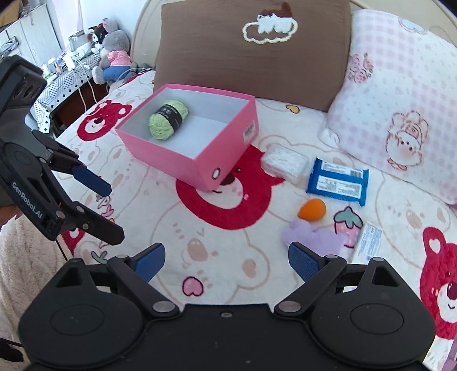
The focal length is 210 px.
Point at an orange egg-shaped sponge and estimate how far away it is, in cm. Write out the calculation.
Pixel: (313, 210)
Endpoints: (307, 221), (319, 198)
Span in the image = √((319 - 307)² + (221 - 198)²) = 26 px
Physical span ≈ 4.4 cm
Depth = focal length · physical span / span in the image = 210 · 4.4 / 26 = 35.5 cm
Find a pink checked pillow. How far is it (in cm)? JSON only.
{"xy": [392, 115], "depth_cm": 31.4}
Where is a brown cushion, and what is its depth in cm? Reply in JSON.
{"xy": [203, 49], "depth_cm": 50.1}
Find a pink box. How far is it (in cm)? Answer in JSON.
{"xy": [203, 164], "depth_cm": 35.8}
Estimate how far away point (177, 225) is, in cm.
39.3
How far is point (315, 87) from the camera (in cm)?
44.0
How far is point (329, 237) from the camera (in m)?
0.312
